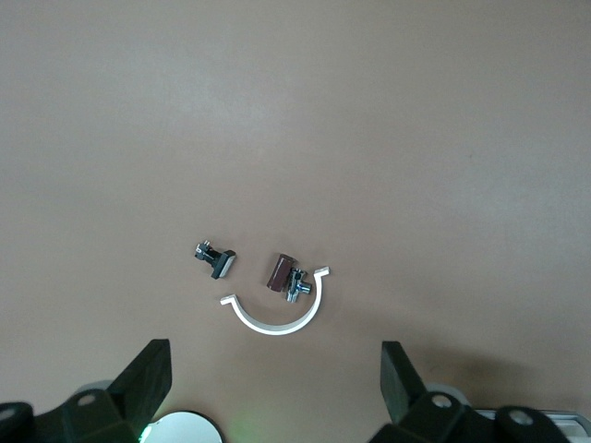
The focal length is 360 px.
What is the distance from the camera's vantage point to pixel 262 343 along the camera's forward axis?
2.158 feet

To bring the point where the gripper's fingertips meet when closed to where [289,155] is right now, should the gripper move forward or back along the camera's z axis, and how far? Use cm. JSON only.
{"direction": "forward", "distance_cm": 44.5}

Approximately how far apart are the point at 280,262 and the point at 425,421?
523mm

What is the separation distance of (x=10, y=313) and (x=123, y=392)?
0.747m

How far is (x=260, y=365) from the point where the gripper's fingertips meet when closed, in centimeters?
54.1

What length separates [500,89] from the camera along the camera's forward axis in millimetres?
579

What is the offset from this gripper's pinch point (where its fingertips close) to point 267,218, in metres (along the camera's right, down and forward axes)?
(-0.044, -0.075, 0.462)

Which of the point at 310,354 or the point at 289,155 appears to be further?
the point at 310,354

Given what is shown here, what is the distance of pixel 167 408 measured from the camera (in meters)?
0.684

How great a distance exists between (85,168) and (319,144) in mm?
414

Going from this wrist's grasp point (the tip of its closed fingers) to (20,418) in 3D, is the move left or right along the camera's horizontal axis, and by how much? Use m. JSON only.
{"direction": "left", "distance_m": 0.065}

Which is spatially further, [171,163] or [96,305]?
[96,305]

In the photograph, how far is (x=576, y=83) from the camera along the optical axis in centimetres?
57.3

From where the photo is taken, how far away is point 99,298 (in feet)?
2.162

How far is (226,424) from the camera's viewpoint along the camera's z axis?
68.3cm

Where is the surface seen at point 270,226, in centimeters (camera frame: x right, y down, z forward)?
(-4.9, 0.2, 62.8)

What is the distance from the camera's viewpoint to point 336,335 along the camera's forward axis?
25.58 inches

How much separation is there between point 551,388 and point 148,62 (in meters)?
0.915

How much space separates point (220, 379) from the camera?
26.43 inches

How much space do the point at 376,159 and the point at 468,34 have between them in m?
0.243

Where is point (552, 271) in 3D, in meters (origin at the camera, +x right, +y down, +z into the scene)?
(0.442, 0.081, 0.617)

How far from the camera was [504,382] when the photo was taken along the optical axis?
0.649 meters

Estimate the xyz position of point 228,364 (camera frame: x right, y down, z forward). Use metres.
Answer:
(-0.130, 0.259, 0.666)

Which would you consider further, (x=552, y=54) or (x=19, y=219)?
(x=19, y=219)

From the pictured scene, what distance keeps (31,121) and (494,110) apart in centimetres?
78.8
